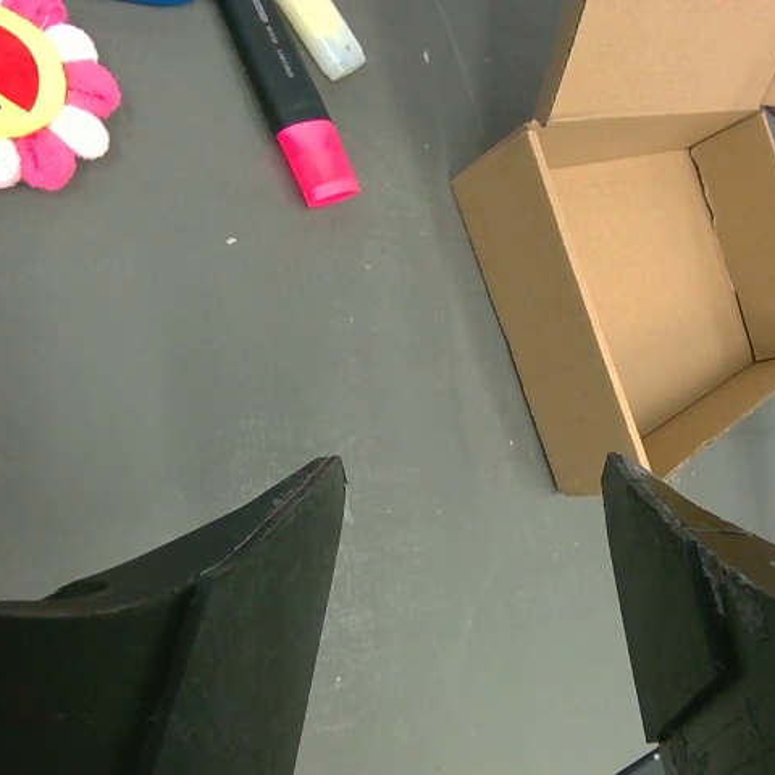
In the left-right direction, the paper box located at (632, 225) is displaced from the claw by 10.9 centimeters right.
For the fingers to line up with the marker located at (294, 112), the hand should shift 7.5 centimeters left.
